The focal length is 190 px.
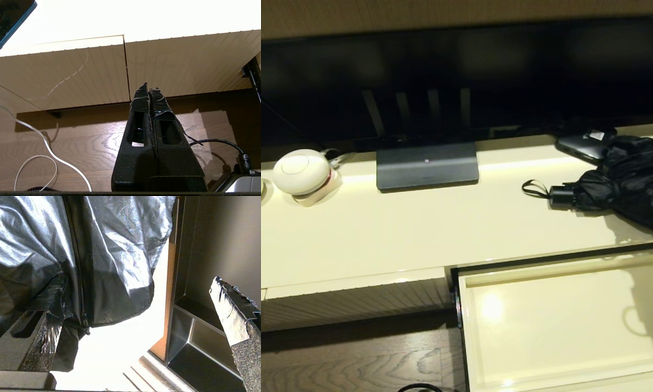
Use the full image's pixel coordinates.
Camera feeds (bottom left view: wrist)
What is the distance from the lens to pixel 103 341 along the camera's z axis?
0.302 meters

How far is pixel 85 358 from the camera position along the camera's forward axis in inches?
11.18

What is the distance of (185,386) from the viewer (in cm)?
63.7

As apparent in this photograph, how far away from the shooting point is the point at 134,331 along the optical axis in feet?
1.211

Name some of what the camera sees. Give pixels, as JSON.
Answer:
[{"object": "umbrella", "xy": [38, 244]}]

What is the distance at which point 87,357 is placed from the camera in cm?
28.7

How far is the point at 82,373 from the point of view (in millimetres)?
297
